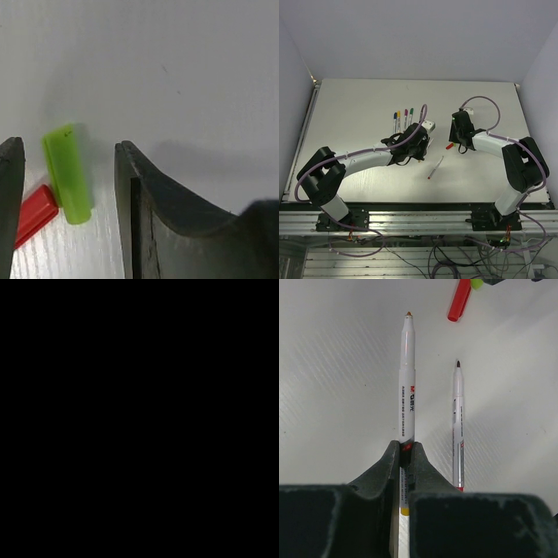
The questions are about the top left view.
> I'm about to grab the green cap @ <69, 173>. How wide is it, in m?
0.015 m
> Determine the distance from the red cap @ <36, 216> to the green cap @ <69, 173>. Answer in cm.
2.4 cm
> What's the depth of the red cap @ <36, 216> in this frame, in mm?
171 mm
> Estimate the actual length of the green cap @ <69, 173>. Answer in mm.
41 mm
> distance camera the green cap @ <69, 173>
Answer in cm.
16.7 cm
